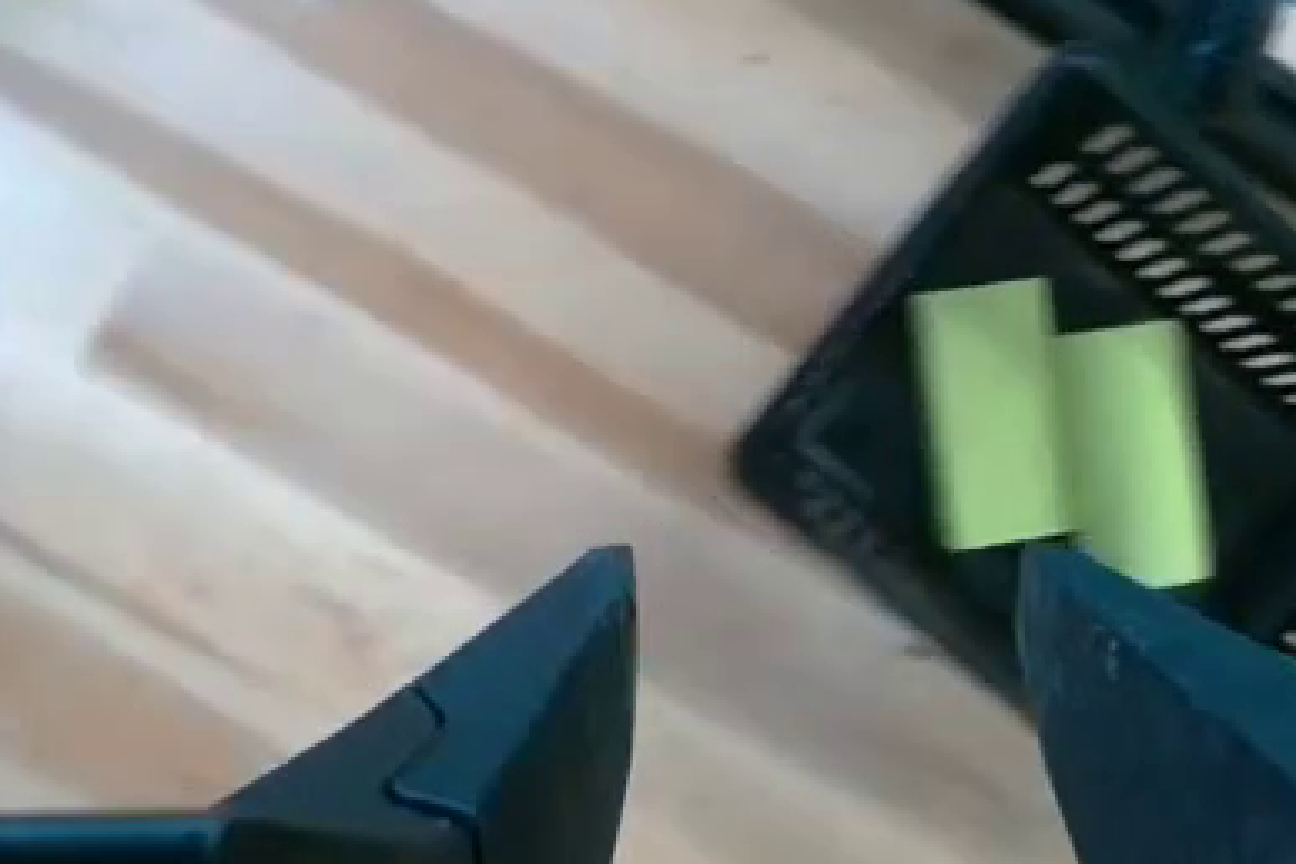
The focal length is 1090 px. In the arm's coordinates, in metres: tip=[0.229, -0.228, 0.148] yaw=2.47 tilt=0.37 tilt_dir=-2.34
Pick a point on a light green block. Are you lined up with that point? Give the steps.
Light green block: at (979, 329)
Spot straight below the gripper: (770, 503)
Error right in the image ≈ 0.051 m
Error up in the image ≈ 0.038 m
Image right, in the arm's axes = (cos(yaw), sin(yaw)) = (cos(2.47), sin(2.47)) = (-0.783, 0.622)
Image up, in the arm's axes = (-sin(yaw), cos(yaw)) = (-0.622, -0.783)
Move = error right · image right + error up · image up = 0.051 · (-0.783, 0.622) + 0.038 · (-0.622, -0.783) = (-0.064, 0.002) m
New position = tip + move = (0.229, -0.228) + (-0.064, 0.002) = (0.165, -0.226) m
Length of the move = √((-0.064)² + 0.002²) = 0.064 m
Lined up (within 0.02 m)? 0.064 ≥ 0.02, so no
